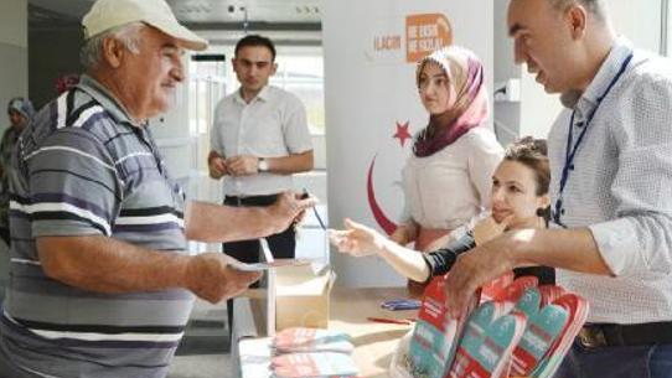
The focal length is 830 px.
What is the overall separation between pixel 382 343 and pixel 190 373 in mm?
2619

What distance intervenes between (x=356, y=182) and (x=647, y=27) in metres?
1.67

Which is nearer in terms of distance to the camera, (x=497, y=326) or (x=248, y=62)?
(x=497, y=326)

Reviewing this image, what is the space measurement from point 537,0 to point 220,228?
3.36 feet

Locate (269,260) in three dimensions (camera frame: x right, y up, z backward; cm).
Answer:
(-18, -20, -230)

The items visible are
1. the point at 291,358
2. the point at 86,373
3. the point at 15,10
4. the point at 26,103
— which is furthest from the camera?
the point at 15,10

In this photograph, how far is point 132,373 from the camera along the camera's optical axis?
1.57 meters

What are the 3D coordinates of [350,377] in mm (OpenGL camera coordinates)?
(30, -393, -1728)

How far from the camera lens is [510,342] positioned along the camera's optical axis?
127cm

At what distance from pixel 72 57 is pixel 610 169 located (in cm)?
1744

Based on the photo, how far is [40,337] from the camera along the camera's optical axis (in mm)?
1512

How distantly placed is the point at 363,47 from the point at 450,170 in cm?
158

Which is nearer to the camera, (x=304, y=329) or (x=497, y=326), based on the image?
(x=497, y=326)

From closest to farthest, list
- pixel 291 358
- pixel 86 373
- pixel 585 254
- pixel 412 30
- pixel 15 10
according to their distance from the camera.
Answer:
pixel 585 254, pixel 86 373, pixel 291 358, pixel 412 30, pixel 15 10

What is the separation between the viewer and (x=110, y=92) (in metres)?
1.59

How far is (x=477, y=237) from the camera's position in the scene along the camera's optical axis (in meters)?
2.30

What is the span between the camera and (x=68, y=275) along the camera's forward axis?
4.70 ft

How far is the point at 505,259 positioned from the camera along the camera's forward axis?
1197mm

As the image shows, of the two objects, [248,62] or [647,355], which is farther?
[248,62]

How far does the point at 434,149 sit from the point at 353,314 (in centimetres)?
70

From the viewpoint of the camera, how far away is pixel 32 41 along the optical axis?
689 inches

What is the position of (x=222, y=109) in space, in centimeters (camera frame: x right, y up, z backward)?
(-59, 42, -433)

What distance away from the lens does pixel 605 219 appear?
1.43m
